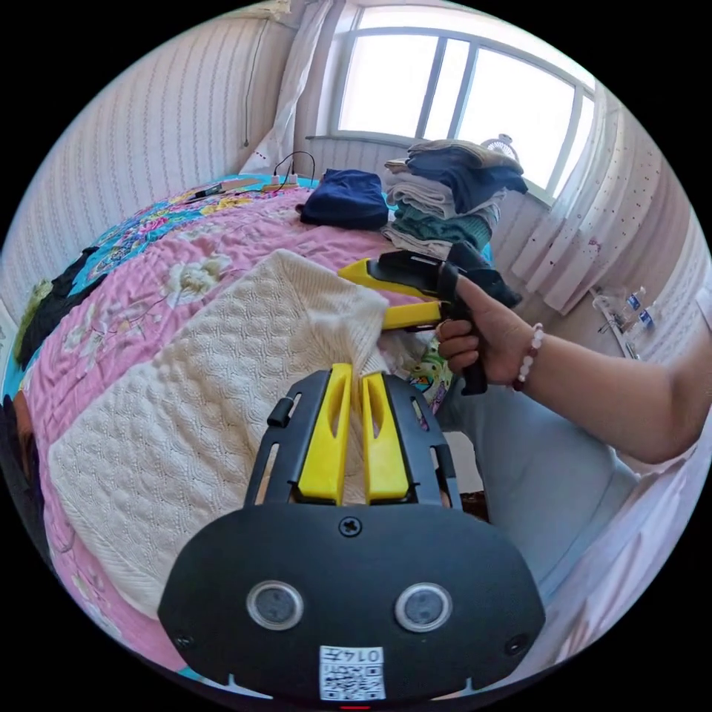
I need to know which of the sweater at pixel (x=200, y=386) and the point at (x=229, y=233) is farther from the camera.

The point at (x=229, y=233), by depth.

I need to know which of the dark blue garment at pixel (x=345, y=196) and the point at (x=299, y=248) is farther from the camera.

The dark blue garment at pixel (x=345, y=196), by depth.

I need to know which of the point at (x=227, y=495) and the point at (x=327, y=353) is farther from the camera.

The point at (x=327, y=353), by depth.

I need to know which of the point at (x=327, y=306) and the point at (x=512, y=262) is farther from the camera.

The point at (x=512, y=262), by depth.

